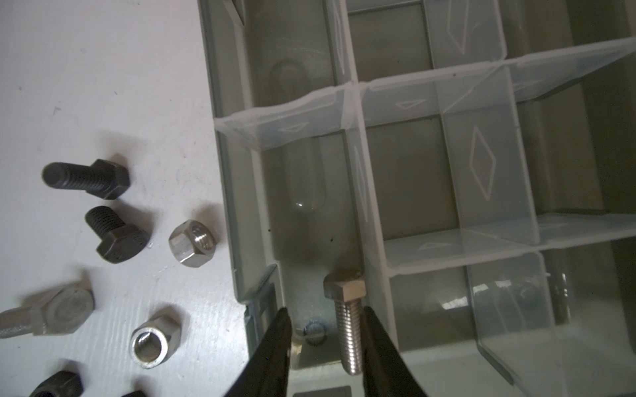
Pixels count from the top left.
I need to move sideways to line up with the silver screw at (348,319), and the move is 13 mm right.
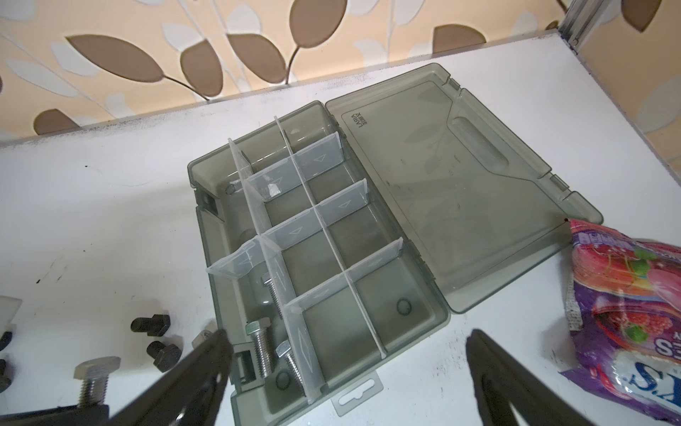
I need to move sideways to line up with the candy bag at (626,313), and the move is 237 mm right.
